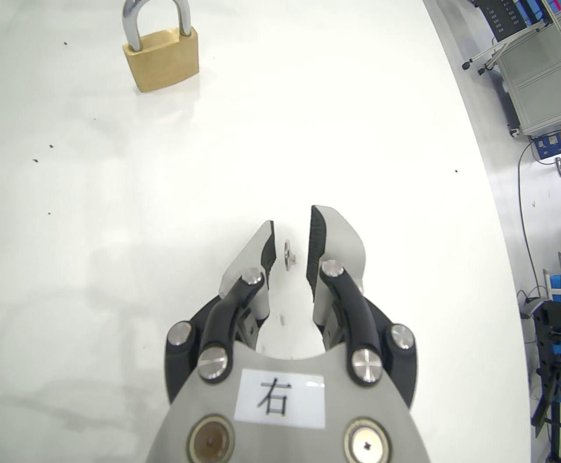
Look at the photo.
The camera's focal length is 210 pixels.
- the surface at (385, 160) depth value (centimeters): 20
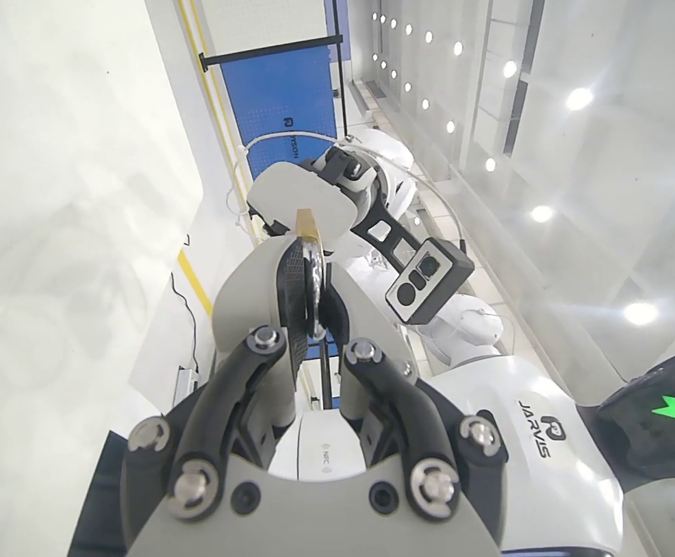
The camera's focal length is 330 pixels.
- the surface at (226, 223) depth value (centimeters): 299
